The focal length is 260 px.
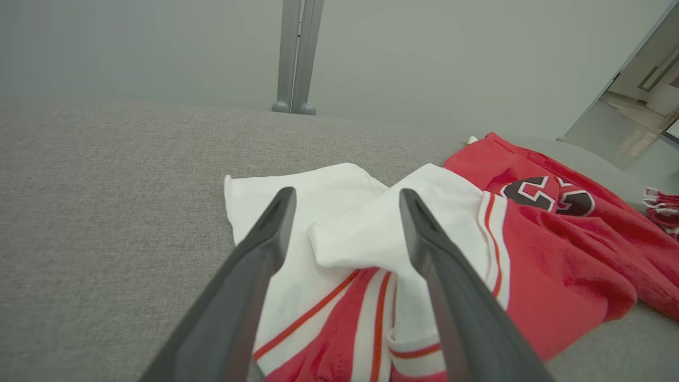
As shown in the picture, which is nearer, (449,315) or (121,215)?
(449,315)

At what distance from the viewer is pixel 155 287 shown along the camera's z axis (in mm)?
135

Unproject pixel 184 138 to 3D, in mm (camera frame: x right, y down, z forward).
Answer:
(-142, -41, 236)

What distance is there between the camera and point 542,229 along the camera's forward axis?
177 mm

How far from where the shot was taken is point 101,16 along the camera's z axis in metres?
0.44

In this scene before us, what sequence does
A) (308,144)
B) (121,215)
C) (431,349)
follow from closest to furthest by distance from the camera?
1. (431,349)
2. (121,215)
3. (308,144)

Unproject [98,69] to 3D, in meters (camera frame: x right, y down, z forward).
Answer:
(-0.477, -0.225, 0.493)

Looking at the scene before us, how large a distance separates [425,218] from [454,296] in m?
0.03

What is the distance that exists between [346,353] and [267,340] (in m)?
0.04

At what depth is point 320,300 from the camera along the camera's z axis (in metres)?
0.14

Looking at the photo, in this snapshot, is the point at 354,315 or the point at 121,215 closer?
the point at 354,315

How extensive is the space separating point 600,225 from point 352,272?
20.1 centimetres

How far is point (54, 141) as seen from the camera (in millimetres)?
198

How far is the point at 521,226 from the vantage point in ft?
0.57

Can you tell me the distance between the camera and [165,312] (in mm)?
128

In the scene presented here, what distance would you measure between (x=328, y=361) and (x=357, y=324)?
0.75 inches

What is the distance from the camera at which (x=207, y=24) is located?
0.49 meters

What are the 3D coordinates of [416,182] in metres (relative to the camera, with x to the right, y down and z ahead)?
(0.059, 0.000, 0.201)

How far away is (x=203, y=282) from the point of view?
0.14m

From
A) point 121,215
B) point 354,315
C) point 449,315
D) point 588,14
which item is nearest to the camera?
point 449,315

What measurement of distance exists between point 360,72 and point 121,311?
2.005 feet

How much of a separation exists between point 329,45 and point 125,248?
54.2cm

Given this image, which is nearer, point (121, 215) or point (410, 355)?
point (410, 355)
